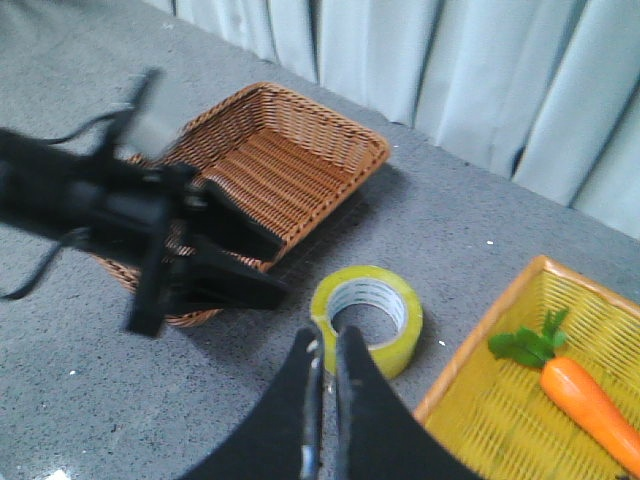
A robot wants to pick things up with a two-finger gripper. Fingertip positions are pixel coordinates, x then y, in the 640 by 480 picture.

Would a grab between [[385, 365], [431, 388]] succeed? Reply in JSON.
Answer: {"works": false, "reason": "finger_hits_object"}

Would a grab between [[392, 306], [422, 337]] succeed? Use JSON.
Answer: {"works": false, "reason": "finger_hits_object"}

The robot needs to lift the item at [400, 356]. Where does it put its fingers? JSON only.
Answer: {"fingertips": [[385, 318], [428, 325]]}

